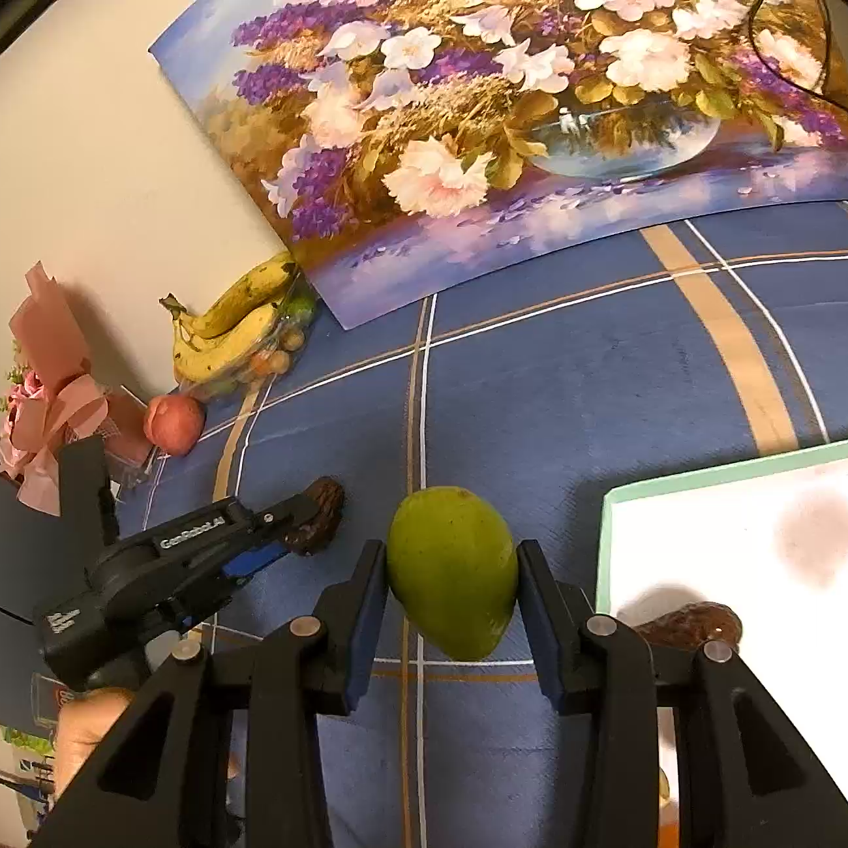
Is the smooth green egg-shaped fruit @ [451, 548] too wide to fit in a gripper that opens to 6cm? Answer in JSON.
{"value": false}

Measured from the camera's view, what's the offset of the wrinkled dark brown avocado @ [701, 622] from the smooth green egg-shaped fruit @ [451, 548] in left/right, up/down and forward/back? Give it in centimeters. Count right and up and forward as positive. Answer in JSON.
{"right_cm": 9.3, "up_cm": -3.9, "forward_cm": 1.6}

